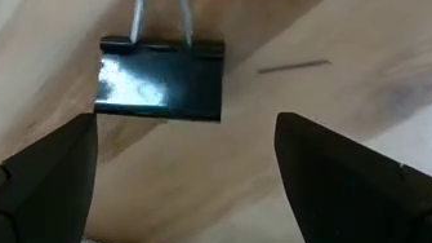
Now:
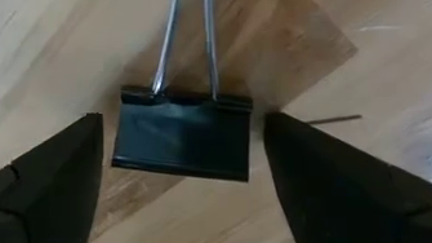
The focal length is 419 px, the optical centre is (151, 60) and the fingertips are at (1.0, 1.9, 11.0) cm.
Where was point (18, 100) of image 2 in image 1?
[6, 44]
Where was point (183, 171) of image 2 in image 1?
[162, 114]
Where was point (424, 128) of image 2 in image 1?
[391, 73]
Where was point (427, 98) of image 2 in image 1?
[393, 44]
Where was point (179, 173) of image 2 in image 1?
[158, 117]
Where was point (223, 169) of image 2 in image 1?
[199, 112]
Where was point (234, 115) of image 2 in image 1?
[207, 61]
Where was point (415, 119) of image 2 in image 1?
[382, 64]
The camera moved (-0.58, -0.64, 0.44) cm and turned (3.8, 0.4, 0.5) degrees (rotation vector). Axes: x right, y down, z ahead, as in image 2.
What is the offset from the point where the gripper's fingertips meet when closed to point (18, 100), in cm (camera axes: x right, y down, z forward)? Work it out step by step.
Same point in image 1: (6, 44)
Lens distortion: small
Corrected for the turn = (6, 44) rotated by (-3.8, -0.4, -0.5) degrees = (3, 73)
Shift in y = 73 − 100 = -27 px
Pixels from centre = 73 − 60 = 13 px
Depth = (focal length × move down − pixels from centre × move ahead) ÷ shift = (419 × (-0.64) − 13 × 0.44) ÷ (-27) = (-268.16 − 5.72) ÷ (-27) = -273.88 ÷ (-27) = 10.1 cm
Right of the camera = (x − centre x) × depth ÷ focal length = (18 − 151) × 10.1 ÷ 419 = -3.2 cm
Down from the camera = (y − centre y) × depth ÷ focal length = (100 − 60) × 10.1 ÷ 419 = 1.0 cm
Offset = (right, down, depth) − fingertips = (-3.2, 1.0, 10.1) − (1.0, 1.9, 11.0) = (-4.2, -0.9, -0.9) cm
If I closed now, would that point be between the fingertips? maybe
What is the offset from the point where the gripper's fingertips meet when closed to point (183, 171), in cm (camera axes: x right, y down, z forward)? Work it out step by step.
Same point in image 1: (162, 114)
Lens distortion: small
Corrected for the turn = (162, 114) rotated by (-3.8, -0.4, -0.5) degrees = (160, 142)
Shift in y = 142 − 171 = -29 px
Pixels from centre = 142 − 60 = 82 px
Depth = (focal length × move down − pixels from centre × move ahead) ÷ shift = (419 × (-0.64) − 82 × 0.44) ÷ (-29) = (-268.16 − 36.08) ÷ (-29) = -304.24 ÷ (-29) = 10.5 cm
Right of the camera = (x − centre x) × depth ÷ focal length = (183 − 151) × 10.5 ÷ 419 = 0.8 cm
Down from the camera = (y − centre y) × depth ÷ focal length = (171 − 60) × 10.5 ÷ 419 = 2.8 cm
Offset = (right, down, depth) − fingertips = (0.8, 2.8, 10.5) − (1.0, 1.9, 11.0) = (-0.2, 0.9, -0.5) cm
If I closed now, would that point be between the fingertips? yes
